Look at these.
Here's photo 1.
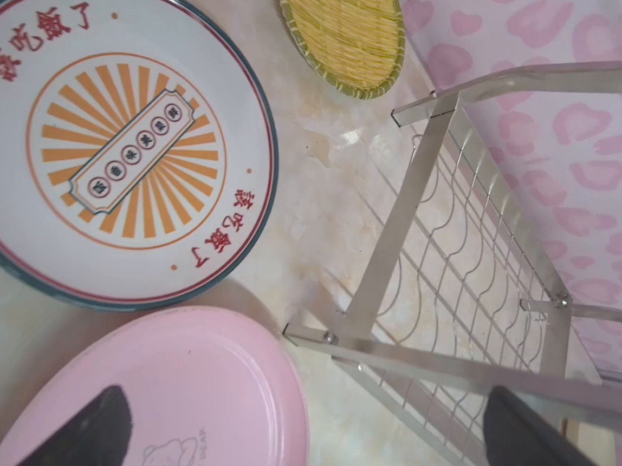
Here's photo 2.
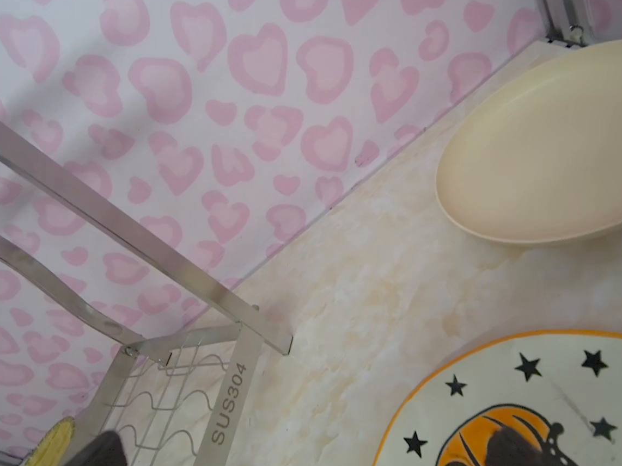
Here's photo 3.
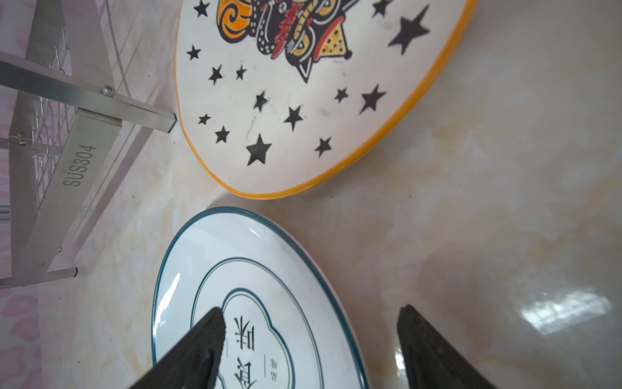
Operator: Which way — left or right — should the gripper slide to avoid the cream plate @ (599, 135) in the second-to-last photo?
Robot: left
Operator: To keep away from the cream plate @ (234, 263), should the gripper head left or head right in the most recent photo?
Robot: right
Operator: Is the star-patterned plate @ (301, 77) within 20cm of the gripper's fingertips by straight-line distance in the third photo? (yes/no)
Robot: yes
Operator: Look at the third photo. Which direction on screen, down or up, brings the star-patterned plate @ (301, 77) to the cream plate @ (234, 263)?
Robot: down
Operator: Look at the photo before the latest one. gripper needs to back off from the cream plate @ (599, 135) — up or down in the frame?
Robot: down
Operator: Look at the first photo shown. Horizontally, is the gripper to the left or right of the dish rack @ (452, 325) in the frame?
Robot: left
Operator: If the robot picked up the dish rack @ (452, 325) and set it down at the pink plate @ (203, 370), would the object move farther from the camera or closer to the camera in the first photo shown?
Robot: closer
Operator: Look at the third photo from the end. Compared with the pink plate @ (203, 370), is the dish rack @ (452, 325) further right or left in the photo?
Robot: right
